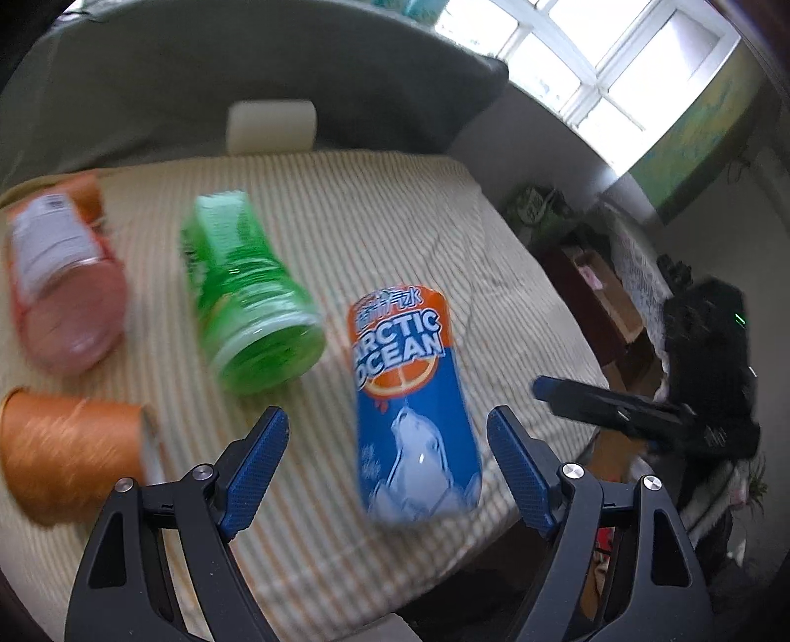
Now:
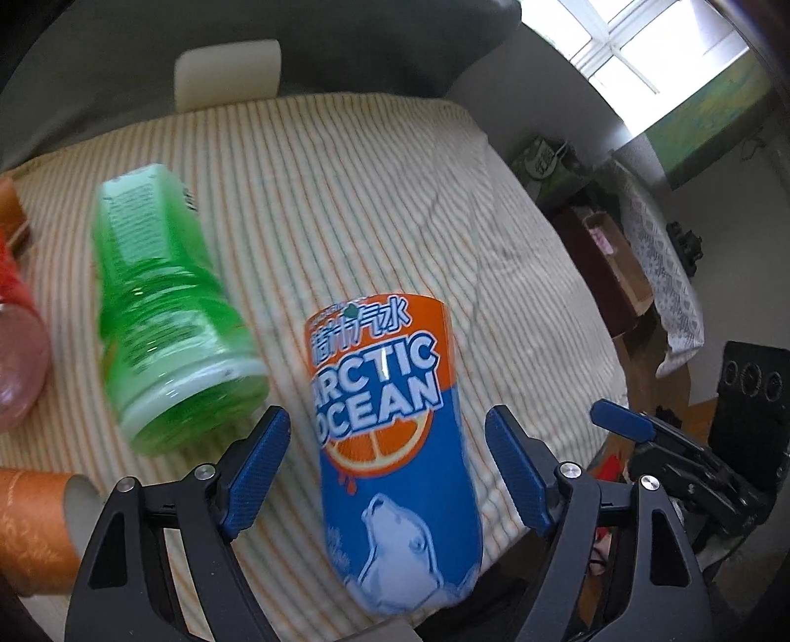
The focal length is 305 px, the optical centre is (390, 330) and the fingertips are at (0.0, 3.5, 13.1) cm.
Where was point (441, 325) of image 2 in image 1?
[441, 306]
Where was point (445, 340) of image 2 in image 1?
[445, 316]
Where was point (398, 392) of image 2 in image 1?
[416, 342]
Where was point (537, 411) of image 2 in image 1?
[525, 403]
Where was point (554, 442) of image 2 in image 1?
[542, 429]
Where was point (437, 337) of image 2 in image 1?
[440, 313]
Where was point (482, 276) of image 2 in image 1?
[475, 298]
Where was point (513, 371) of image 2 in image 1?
[502, 369]
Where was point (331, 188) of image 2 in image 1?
[357, 226]
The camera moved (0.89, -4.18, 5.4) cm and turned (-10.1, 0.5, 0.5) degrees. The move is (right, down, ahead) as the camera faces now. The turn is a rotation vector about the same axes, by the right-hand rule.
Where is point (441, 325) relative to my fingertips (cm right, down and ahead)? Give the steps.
Same point in image 1: (441, 306)
Lens distortion: small
With the camera's turn undone = (441, 306) rotated by (10.1, -0.5, -0.5) degrees = (439, 250)
Disparity in y = 250 − 325 = -75 px
Pixels from centre = 250 − 330 = -80 px
Depth = (focal length × move down − pixels from centre × move ahead) ÷ disparity = (305 × (-4.18) − (-80) × 5.4) ÷ (-75) = (-1274.9 − (-432)) ÷ (-75) = -842.9 ÷ (-75) = 11.2 cm
Right of the camera = (x − centre x) × depth ÷ focal length = (441 − 390) × 11.2 ÷ 305 = 1.9 cm
Down from the camera = (y − centre y) × depth ÷ focal length = (325 − 330) × 11.2 ÷ 305 = -0.2 cm
Offset = (right, down, depth) − fingertips = (1.9, -0.2, 11.2) − (0.0, 3.5, 13.1) = (1.9, -3.7, -1.9) cm
Would closing now pinch that exact spot? no
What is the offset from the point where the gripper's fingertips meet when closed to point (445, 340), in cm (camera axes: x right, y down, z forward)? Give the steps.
Same point in image 1: (445, 316)
Lens distortion: small
With the camera's turn undone = (445, 316) rotated by (10.1, -0.5, -0.5) degrees = (443, 261)
Disparity in y = 261 − 340 = -79 px
Pixels from centre = 261 − 330 = -69 px
Depth = (focal length × move down − pixels from centre × move ahead) ÷ disparity = (305 × (-4.18) − (-69) × 5.4) ÷ (-79) = (-1274.9 − (-372.6)) ÷ (-79) = -902.3 ÷ (-79) = 11.4 cm
Right of the camera = (x − centre x) × depth ÷ focal length = (445 − 390) × 11.4 ÷ 305 = 2.1 cm
Down from the camera = (y − centre y) × depth ÷ focal length = (340 − 330) × 11.4 ÷ 305 = 0.4 cm
Offset = (right, down, depth) − fingertips = (2.1, 0.4, 11.4) − (0.0, 3.5, 13.1) = (2.1, -3.1, -1.7) cm
Would closing now pinch that exact spot? no
